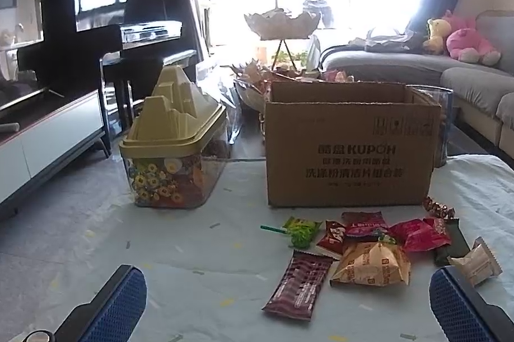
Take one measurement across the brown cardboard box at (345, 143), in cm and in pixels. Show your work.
Actual span ≈ 22.9 cm
Edge pixels: (266, 143), (437, 143)
Span in pixels = 437 - 266 = 171 px
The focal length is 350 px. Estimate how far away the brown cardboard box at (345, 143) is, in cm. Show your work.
Distance = focal length · actual span / span in pixels = 350 · 22.9 / 171 = 46.9 cm
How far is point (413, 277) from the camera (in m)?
0.34
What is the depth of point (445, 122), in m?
0.57
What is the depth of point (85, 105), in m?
1.51
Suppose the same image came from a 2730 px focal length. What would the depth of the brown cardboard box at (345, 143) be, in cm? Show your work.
Distance = focal length · actual span / span in pixels = 2730 · 22.9 / 171 = 365.6 cm
